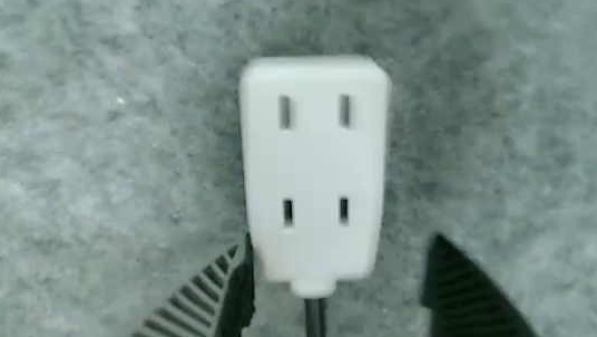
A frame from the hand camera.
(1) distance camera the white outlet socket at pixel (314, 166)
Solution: Close to 10.8 cm.
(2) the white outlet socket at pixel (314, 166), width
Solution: It's about 3.1 cm across.
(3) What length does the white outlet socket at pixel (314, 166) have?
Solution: Maybe 5.7 cm.
